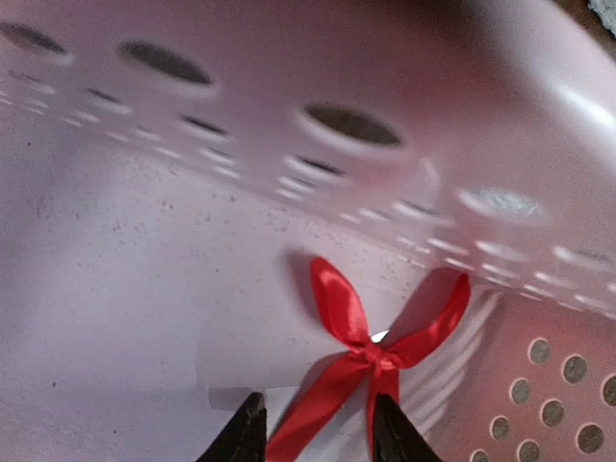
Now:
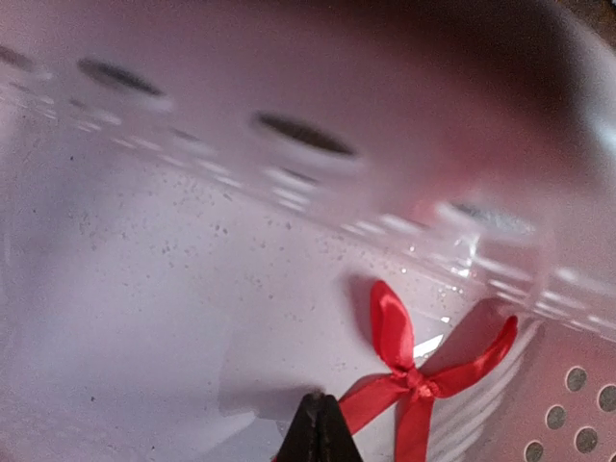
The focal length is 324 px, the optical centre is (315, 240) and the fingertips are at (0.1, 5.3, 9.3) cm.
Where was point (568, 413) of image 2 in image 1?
[533, 386]
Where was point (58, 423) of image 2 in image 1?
[28, 416]
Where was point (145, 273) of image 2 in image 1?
[98, 252]
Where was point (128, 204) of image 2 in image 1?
[80, 185]
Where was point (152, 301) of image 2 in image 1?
[105, 280]
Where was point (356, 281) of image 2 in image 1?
[301, 253]
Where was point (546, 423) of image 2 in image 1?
[511, 398]
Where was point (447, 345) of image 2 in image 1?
[402, 316]
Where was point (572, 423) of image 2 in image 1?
[537, 397]
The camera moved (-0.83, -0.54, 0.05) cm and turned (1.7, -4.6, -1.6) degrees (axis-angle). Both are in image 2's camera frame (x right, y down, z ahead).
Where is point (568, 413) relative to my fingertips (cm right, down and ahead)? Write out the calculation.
Match in image 1: (533, 386)
Lens distortion: too large to triangulate
Depth by eye ≈ 7.7 cm
Right of the camera ≈ 8.7 cm
Down from the camera ≈ 5.9 cm
From the fingertips = (right, down, depth) − fingertips = (8.7, 5.9, 7.7) − (0.1, 5.3, 9.3) = (8.6, 0.6, -1.6) cm
Would closing now pinch that exact spot? no
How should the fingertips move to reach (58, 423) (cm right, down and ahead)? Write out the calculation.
Match in image 1: (28, 416)
Lens distortion: too large to triangulate
Depth by eye ≈ 8.9 cm
Right of the camera ≈ -10.6 cm
Down from the camera ≈ 7.5 cm
From the fingertips = (right, down, depth) − fingertips = (-10.6, 7.5, 8.9) − (0.1, 5.3, 9.3) = (-10.7, 2.2, -0.4) cm
Would closing now pinch that exact spot? no
